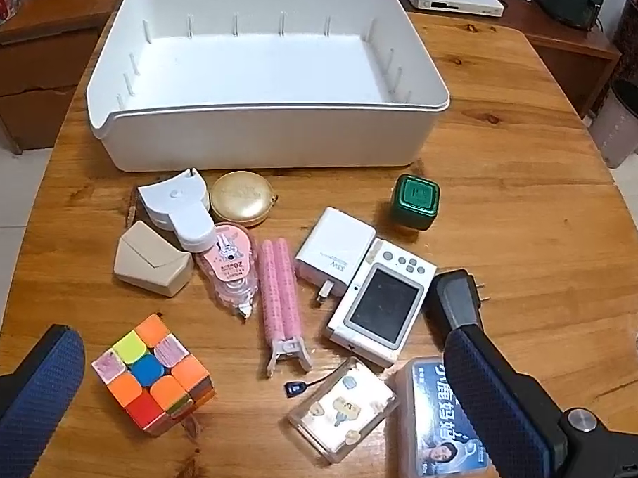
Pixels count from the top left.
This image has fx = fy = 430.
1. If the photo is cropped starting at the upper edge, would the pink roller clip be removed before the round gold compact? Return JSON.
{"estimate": "no"}
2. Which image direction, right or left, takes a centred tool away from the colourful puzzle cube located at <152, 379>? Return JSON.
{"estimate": "right"}
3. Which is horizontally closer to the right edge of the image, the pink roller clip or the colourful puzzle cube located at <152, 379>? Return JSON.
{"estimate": "the pink roller clip"}
